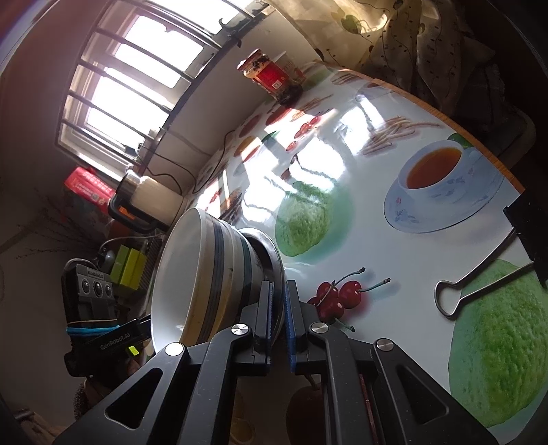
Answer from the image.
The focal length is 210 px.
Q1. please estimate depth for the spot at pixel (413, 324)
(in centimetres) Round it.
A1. Around 9 cm

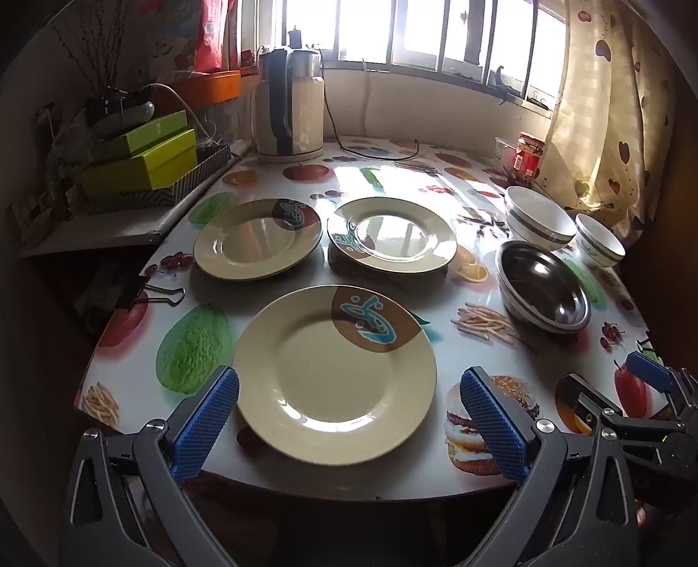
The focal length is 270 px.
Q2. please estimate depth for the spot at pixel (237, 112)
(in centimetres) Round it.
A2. Around 59 cm

